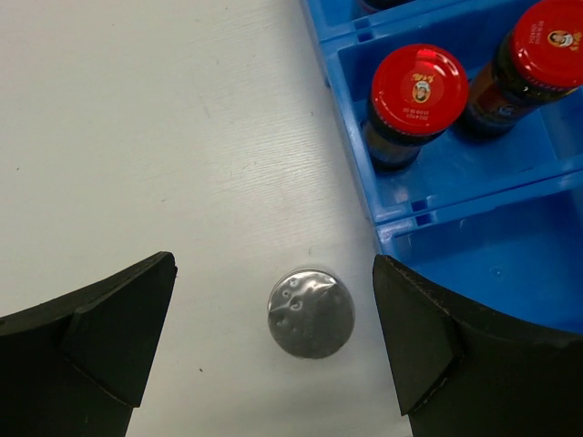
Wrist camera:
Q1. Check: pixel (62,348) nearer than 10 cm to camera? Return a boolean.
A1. true

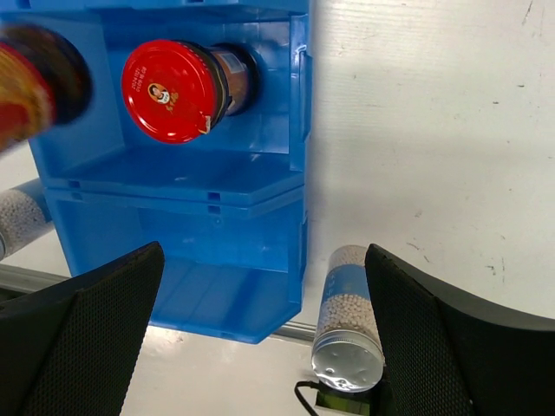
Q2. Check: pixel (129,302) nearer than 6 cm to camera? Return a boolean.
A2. false

